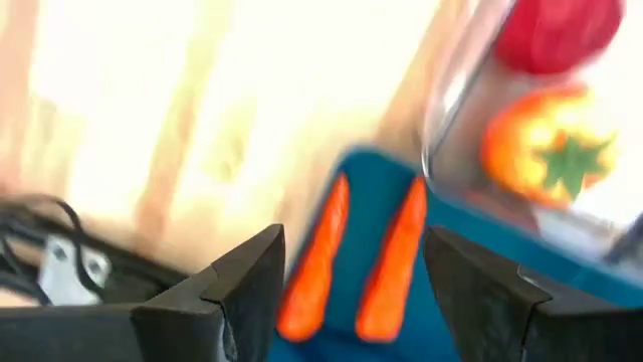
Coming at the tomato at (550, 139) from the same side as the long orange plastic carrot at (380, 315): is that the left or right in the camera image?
left
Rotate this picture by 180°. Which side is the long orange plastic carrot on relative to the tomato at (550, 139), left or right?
right
